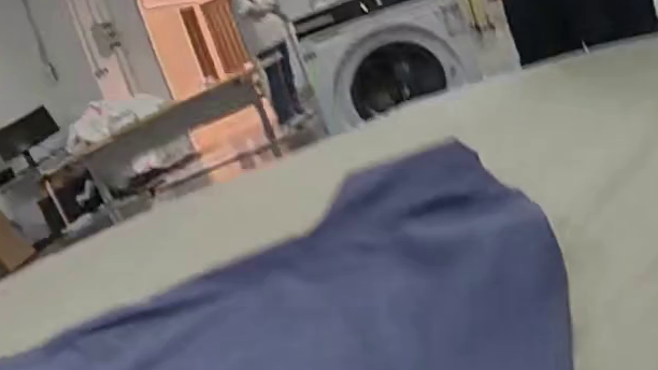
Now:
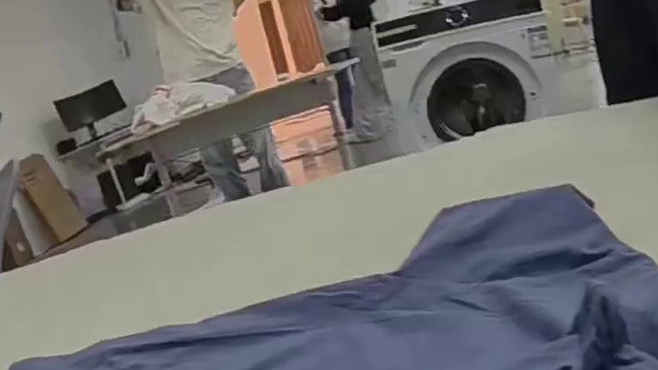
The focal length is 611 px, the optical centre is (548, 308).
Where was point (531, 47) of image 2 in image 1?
[446, 25]
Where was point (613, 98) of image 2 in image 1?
[524, 63]
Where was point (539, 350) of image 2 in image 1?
[431, 279]
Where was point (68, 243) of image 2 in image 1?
[16, 269]
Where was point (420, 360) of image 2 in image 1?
[330, 299]
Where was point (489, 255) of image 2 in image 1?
[388, 208]
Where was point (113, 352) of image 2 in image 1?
[74, 339]
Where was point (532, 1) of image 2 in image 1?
out of view
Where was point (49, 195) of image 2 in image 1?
out of view
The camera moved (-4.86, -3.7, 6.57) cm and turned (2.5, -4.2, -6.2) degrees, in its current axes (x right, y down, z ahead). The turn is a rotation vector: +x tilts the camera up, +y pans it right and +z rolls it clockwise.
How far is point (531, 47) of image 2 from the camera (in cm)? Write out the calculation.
Same point in image 1: (446, 25)
Lens distortion: too large to triangulate
Estimated depth ~ 196.4 cm
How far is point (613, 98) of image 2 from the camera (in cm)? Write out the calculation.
Same point in image 1: (524, 63)
Lens distortion: too large to triangulate
Estimated depth ~ 158.6 cm
